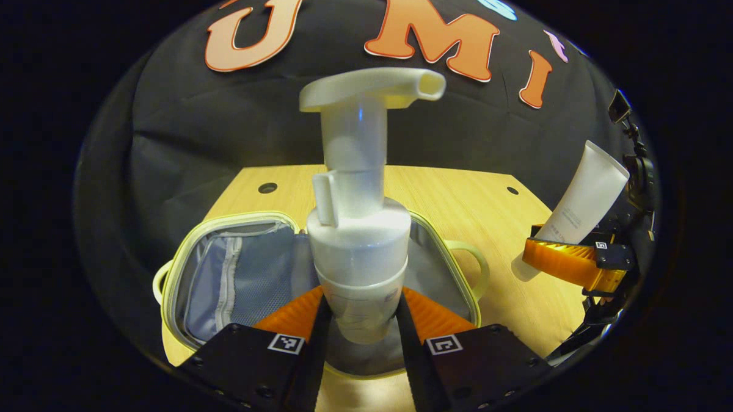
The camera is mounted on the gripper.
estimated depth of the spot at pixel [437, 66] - 14 inches
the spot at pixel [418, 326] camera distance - 3 inches
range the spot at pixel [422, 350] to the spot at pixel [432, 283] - 8 inches
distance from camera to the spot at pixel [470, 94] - 17 inches
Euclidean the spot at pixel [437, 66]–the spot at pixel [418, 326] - 23 inches
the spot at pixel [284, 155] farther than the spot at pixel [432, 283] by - 11 inches
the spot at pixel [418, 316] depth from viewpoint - 4 inches
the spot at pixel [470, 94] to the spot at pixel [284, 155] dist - 24 inches
